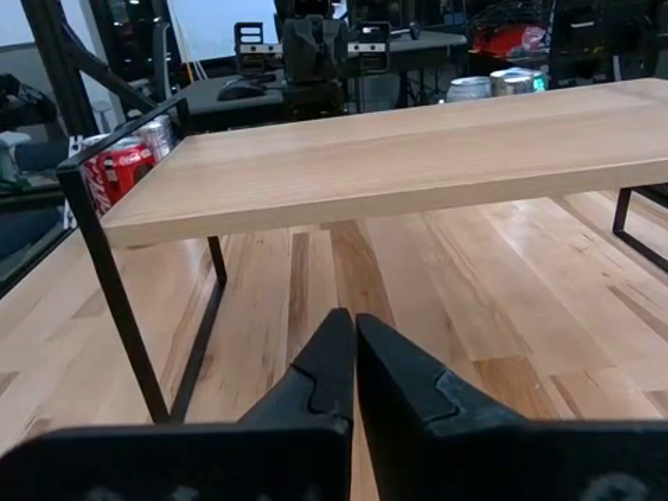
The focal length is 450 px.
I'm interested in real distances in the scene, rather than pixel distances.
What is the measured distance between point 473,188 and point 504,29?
2.933 m

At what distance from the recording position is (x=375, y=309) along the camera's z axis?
390 millimetres

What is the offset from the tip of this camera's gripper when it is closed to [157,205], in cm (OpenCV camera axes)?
(-10.2, -4.3, 12.9)

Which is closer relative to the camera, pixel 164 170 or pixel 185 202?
pixel 185 202

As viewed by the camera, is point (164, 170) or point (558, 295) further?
point (558, 295)

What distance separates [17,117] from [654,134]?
2.732 ft

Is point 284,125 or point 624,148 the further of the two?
point 284,125

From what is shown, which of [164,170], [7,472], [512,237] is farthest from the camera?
[512,237]

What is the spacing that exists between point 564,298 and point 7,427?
434mm

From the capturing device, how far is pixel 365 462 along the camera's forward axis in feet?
0.852

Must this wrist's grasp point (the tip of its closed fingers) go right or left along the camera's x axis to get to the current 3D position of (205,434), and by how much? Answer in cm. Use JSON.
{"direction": "left", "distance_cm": 1.7}

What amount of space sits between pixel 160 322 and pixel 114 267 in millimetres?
194

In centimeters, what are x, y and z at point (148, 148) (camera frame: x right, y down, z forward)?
(-22.2, -12.2, 53.0)

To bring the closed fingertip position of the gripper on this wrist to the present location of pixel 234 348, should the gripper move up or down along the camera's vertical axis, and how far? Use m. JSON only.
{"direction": "down", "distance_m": 0.061}

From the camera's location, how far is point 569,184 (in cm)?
21.9

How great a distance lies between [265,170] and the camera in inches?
10.76

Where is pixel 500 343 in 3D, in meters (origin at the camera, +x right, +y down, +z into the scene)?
(0.122, 0.068, 0.335)

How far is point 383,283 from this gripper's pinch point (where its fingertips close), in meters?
0.317

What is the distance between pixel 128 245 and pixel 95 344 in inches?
8.40

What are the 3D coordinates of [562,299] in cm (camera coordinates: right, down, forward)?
(18.7, 4.0, 37.3)

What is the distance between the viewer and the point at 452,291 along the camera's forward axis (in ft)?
1.313

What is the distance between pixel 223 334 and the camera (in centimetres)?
38.3

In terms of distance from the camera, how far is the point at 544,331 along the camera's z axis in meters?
0.341

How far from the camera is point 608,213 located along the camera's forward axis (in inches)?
19.60

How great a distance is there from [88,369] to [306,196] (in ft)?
0.848

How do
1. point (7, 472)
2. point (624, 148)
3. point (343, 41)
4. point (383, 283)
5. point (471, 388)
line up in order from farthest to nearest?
point (343, 41) > point (383, 283) > point (624, 148) > point (471, 388) > point (7, 472)

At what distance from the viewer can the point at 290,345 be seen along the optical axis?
361mm
